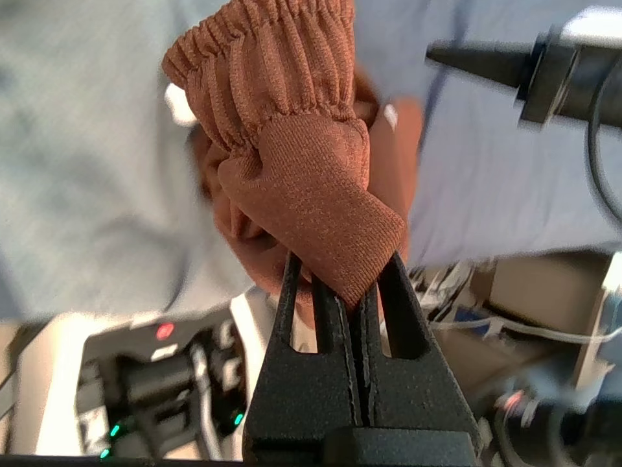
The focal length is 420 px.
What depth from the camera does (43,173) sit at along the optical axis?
0.27 meters

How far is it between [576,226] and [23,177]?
0.88 m

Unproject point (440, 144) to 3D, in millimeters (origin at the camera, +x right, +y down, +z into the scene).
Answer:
(159, -109, 518)

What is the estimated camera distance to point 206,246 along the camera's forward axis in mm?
344

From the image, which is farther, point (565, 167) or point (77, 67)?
point (565, 167)

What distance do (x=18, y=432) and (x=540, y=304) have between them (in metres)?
1.37

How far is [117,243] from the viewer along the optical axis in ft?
1.02

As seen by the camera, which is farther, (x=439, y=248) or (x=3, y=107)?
(x=439, y=248)

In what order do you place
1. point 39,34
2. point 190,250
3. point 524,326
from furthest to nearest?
1. point 524,326
2. point 190,250
3. point 39,34

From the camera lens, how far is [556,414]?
1.567 feet

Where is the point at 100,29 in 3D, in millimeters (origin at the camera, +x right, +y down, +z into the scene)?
(-129, -125, 252)

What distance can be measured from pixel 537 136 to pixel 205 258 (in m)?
0.53

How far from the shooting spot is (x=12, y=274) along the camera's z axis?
28.2cm

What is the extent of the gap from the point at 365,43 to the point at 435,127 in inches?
5.57

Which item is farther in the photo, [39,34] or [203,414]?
[203,414]

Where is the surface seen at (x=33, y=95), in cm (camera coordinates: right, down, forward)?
(-17.5, -8.7, 25.8)

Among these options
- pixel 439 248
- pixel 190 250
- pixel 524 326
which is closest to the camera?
pixel 190 250

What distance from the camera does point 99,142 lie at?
0.932 ft

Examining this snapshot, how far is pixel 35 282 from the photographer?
0.29 meters

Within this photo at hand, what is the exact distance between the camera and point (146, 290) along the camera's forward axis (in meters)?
0.33

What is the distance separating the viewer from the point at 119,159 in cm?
29.4

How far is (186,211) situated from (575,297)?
1.25 metres

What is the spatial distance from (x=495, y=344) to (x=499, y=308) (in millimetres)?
125
